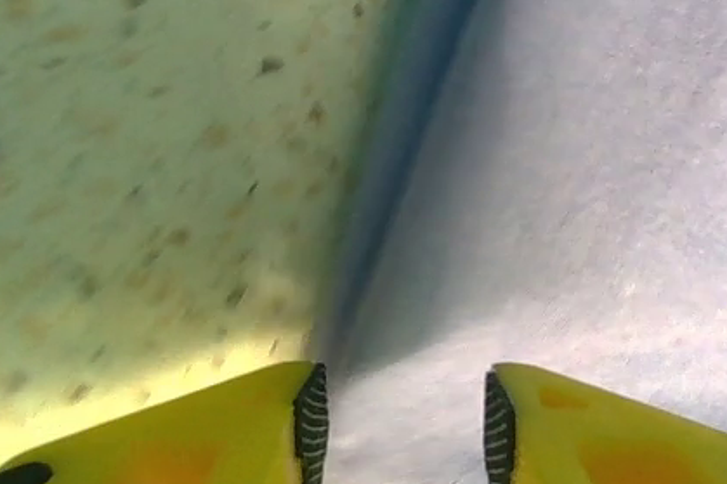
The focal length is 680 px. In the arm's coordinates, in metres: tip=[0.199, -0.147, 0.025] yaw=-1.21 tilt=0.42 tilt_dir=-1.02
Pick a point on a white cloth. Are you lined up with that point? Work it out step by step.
White cloth: pixel (677, 202)
Where the gripper would land: (358, 321)
Gap right in the image ≈ 0.058 m
Gap up in the image ≈ 0.012 m
Image right, in the arm's axes = (cos(yaw), sin(yaw)) = (cos(-1.21), sin(-1.21)) = (0.353, -0.936)
Image up, in the arm's axes = (-sin(yaw), cos(yaw)) = (0.936, 0.353)
Move = gap right · image right + gap up · image up = 0.058 · (0.353, -0.936) + 0.012 · (0.936, 0.353) = (0.032, -0.050) m
New position = tip + move = (0.199, -0.147) + (0.032, -0.050) = (0.231, -0.197) m
Length of the move = √(0.032² + (-0.050)²) = 0.059 m
Lined up (within 0.02 m)? 0.059 ≥ 0.02, so no
